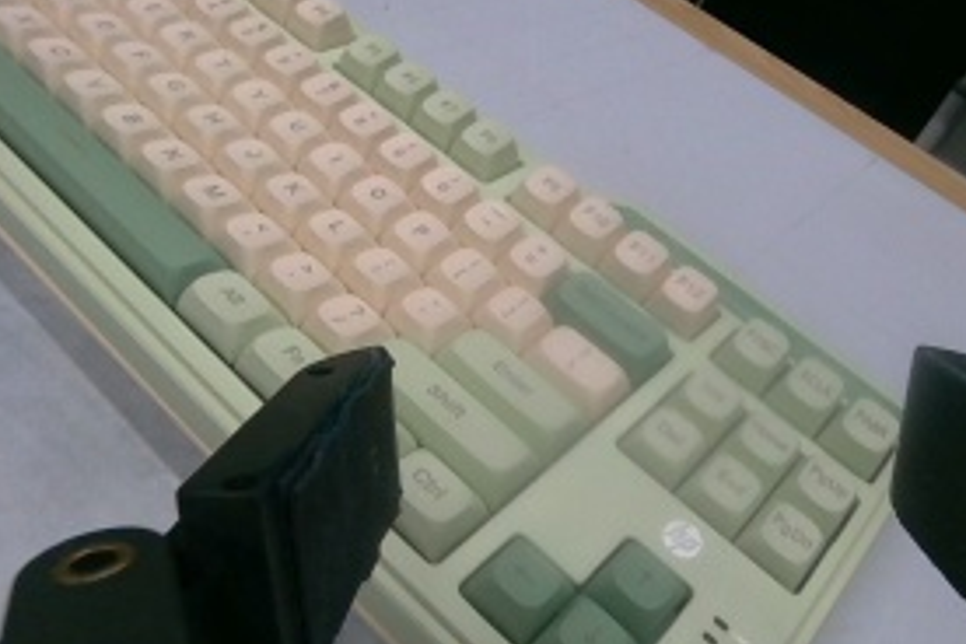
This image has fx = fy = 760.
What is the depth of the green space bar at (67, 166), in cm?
20.7
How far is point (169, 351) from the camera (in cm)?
18.2
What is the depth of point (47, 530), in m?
0.166
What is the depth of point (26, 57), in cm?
22.5
